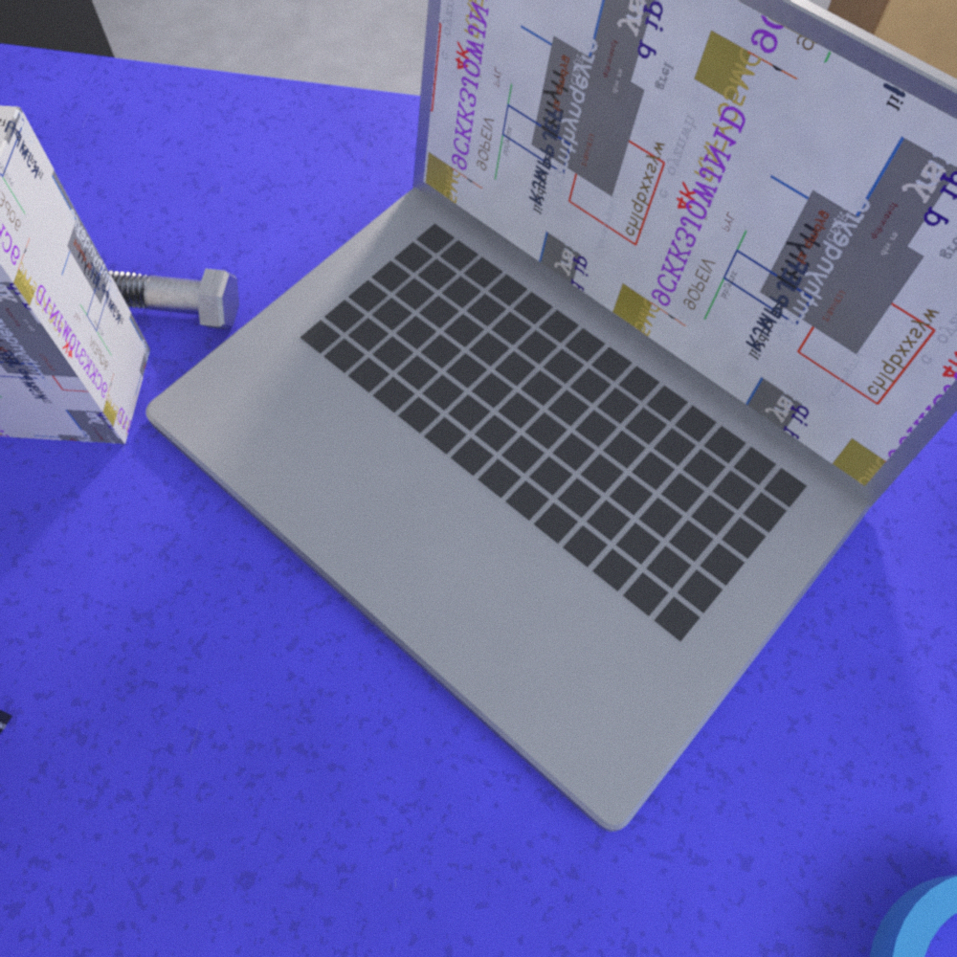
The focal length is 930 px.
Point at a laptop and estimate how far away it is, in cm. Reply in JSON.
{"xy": [607, 362], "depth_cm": 51.5}
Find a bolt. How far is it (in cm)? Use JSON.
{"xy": [184, 295], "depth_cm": 51.9}
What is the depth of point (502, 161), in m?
0.508
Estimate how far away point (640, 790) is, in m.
0.415
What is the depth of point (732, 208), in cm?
42.9
